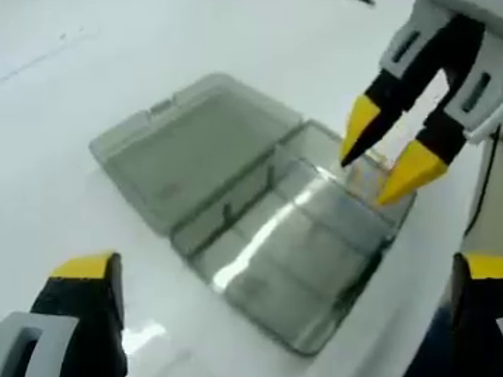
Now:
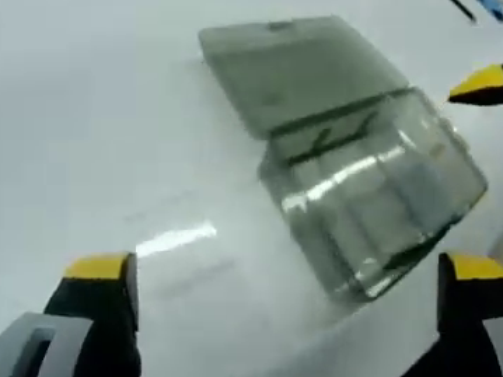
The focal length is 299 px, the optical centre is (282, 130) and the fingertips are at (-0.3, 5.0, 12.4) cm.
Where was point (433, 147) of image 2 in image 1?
[348, 172]
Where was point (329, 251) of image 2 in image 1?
[273, 313]
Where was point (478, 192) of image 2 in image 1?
[406, 205]
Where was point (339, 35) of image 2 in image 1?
[224, 92]
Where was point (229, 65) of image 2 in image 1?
[125, 164]
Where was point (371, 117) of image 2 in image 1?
[271, 169]
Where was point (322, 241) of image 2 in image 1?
[263, 306]
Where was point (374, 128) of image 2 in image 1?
[280, 175]
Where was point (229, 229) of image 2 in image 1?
[174, 322]
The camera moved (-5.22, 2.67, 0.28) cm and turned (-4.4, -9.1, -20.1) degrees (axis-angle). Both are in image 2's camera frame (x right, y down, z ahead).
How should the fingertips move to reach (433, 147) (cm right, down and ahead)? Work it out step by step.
In image 1: (348, 172)
Lens distortion: too large to triangulate
Depth: about 25.4 cm
Right of the camera: about 14.1 cm
Down from the camera: about 1.6 cm
Offset = (right, down, depth) - fingertips = (14.1, 1.6, 25.4) - (-0.3, 5.0, 12.4) = (14.4, -3.4, 13.0) cm
Would closing now pinch that exact spot? no
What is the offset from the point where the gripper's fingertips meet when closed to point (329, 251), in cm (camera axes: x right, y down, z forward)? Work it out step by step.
In image 1: (273, 313)
Lens distortion: too large to triangulate
Depth: about 15.3 cm
Right of the camera: about 2.6 cm
Down from the camera: about 6.6 cm
Offset = (right, down, depth) - fingertips = (2.6, 6.6, 15.3) - (-0.3, 5.0, 12.4) = (2.9, 1.6, 2.9) cm
Would closing now pinch that exact spot? no
